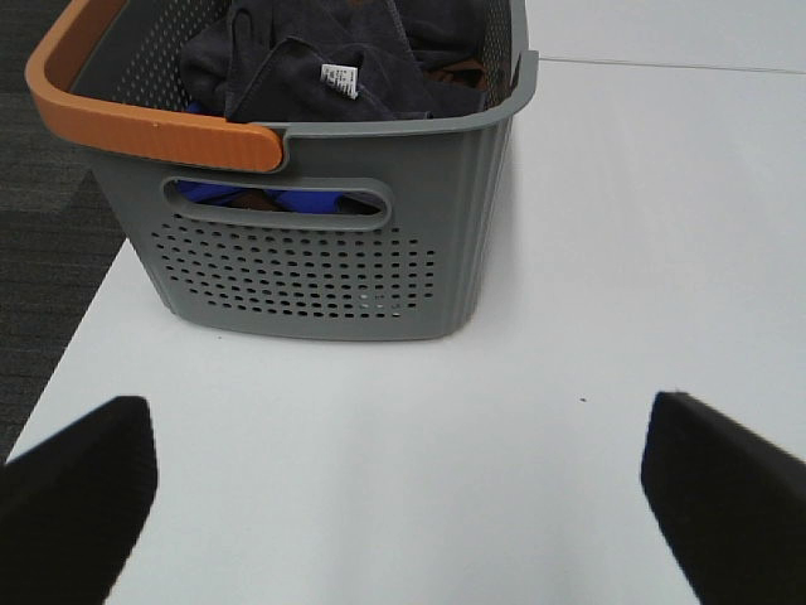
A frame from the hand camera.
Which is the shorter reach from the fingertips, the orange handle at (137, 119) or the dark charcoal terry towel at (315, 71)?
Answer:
the orange handle
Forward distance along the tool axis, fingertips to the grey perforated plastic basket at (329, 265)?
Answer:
about 0.243 meters
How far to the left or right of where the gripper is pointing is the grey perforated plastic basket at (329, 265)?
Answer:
0.039 meters left
